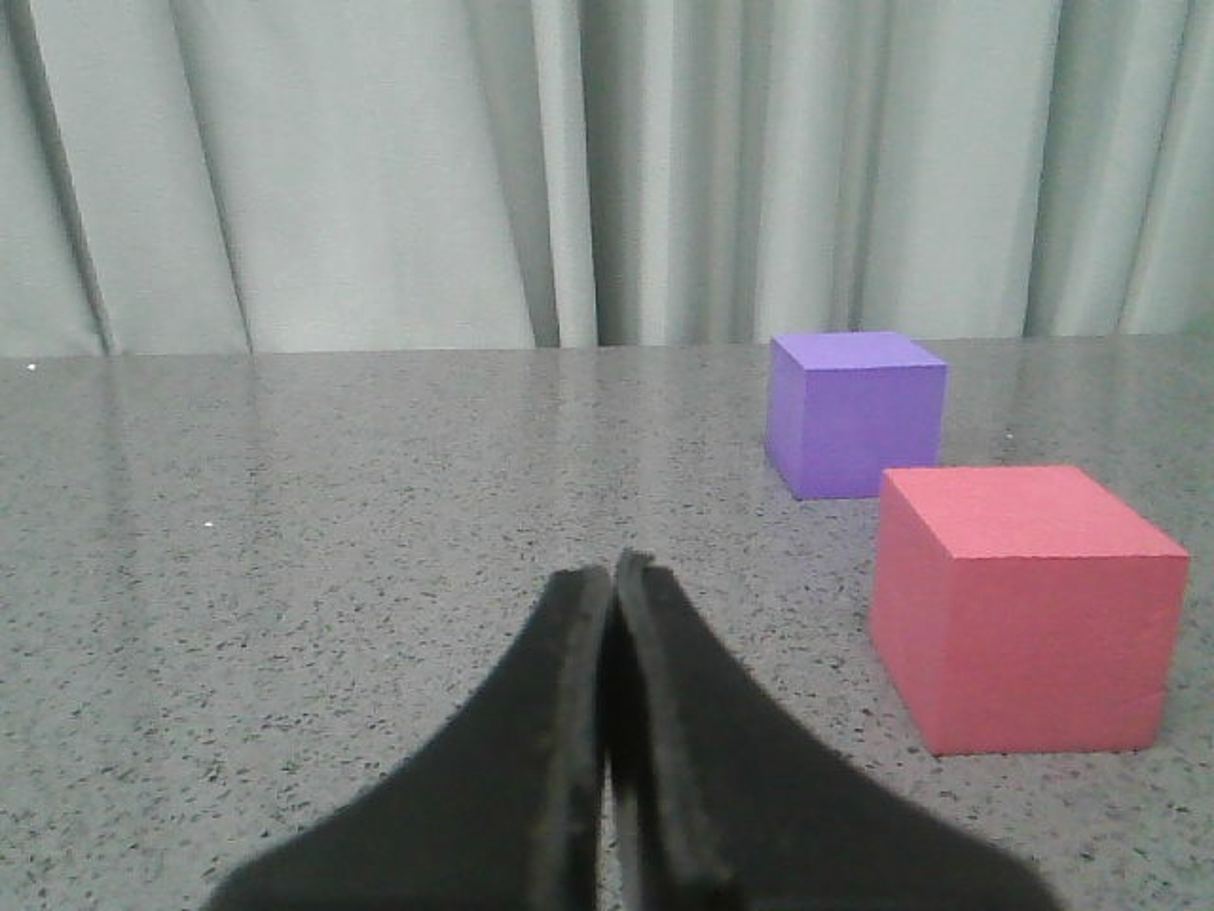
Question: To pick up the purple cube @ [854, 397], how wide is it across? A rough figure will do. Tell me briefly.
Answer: Just about 8 cm.

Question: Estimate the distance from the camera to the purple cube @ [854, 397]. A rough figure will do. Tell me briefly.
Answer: It's 39 cm away.

